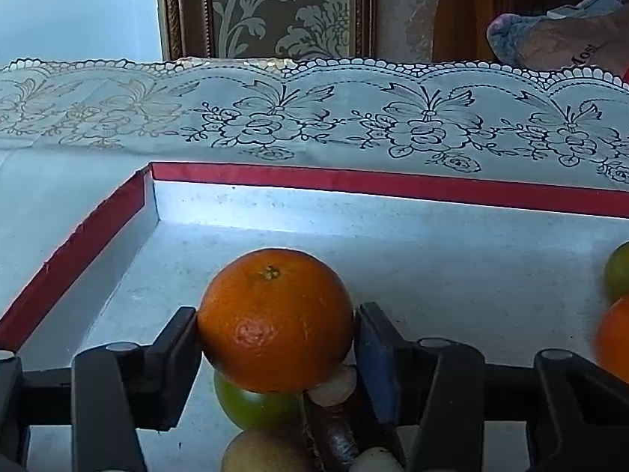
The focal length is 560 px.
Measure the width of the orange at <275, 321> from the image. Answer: 4.0 centimeters
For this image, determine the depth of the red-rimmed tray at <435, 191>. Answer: 26.4 centimeters
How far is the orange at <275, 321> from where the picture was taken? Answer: 13.1 centimeters
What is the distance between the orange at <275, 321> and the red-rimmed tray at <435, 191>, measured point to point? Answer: 15.6 centimeters
